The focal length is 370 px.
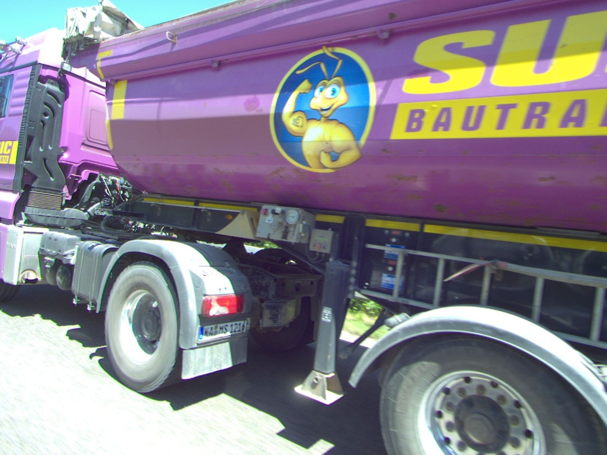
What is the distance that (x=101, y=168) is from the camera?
4.90 metres

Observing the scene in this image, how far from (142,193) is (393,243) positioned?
3873mm

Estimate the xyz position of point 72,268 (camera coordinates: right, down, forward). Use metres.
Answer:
(-2.53, 0.44, 4.31)

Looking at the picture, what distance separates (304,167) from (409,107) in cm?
84

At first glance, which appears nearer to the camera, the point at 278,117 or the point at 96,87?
the point at 278,117

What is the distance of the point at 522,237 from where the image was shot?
212 cm

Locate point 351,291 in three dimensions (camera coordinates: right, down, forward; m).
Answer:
(0.42, 0.54, 3.23)

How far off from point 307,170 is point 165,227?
105 inches

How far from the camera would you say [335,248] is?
2692 millimetres

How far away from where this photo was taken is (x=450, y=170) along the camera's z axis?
6.88ft

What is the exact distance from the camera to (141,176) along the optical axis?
5.12m

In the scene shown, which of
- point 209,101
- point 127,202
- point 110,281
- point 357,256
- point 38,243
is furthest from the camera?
point 127,202

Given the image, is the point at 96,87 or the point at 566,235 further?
the point at 96,87

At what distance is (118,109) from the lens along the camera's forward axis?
493cm

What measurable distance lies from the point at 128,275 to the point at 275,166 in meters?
1.86

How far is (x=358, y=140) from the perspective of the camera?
7.58 feet

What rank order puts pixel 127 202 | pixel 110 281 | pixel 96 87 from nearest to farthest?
pixel 110 281 < pixel 96 87 < pixel 127 202

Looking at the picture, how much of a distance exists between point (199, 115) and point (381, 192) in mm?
1622

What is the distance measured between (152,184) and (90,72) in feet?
4.66

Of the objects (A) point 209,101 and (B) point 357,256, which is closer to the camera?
(B) point 357,256

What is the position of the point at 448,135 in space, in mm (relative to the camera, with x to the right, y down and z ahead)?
(801, -484, 2020)

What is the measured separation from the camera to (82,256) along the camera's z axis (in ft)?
13.8

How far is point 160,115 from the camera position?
3.30 m
